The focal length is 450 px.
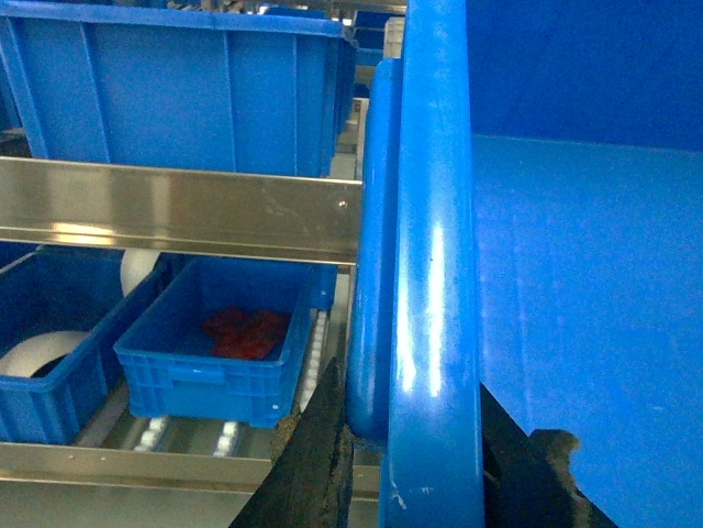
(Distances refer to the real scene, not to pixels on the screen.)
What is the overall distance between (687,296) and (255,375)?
27.50 inches

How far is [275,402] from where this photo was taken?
0.850 metres

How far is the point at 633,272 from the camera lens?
0.875 feet

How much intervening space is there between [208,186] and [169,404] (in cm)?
57.2

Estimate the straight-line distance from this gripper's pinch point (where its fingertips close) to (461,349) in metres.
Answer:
0.028

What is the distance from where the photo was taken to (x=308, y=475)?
7.1cm

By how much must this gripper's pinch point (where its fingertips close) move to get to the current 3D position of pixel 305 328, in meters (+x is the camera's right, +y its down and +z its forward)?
(-0.150, 0.113, 1.005)

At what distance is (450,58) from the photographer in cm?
10.2

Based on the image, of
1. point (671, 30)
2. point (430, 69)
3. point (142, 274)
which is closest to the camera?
point (430, 69)

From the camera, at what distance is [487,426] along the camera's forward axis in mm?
84

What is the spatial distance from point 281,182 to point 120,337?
66.3cm

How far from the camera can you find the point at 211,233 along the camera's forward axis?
49.3 cm

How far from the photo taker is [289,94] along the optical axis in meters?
0.441

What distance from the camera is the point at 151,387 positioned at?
84.8 centimetres

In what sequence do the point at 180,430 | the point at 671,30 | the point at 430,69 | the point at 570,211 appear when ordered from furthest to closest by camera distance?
the point at 180,430
the point at 570,211
the point at 671,30
the point at 430,69

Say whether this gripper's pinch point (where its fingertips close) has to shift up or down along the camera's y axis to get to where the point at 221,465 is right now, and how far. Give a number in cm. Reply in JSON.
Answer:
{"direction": "down", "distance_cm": 33.2}

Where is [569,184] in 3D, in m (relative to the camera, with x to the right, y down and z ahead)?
(0.132, -0.057, 0.284)

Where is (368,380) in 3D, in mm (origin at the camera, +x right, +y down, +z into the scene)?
(1, 20, 85)

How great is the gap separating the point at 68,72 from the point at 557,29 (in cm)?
44.8

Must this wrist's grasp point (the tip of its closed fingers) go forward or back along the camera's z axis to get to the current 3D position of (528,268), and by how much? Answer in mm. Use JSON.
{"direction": "forward", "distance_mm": 163}

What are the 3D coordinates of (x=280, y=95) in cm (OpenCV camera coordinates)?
(-8.2, -17.7, 44.1)

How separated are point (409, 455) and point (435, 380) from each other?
1.2 cm

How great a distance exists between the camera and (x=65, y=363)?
2.563 feet

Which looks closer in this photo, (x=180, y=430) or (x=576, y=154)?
(x=576, y=154)

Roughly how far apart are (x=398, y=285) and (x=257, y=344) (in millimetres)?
1037

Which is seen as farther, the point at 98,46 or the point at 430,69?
the point at 98,46

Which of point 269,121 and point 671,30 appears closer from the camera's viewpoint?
point 671,30
